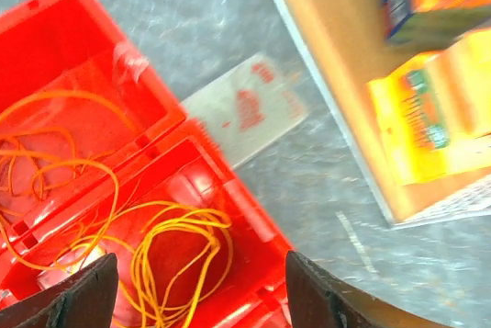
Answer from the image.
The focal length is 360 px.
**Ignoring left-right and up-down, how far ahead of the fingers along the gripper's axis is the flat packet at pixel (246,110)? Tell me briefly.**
About 17.5 cm along the axis.

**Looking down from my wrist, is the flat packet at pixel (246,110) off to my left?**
No.

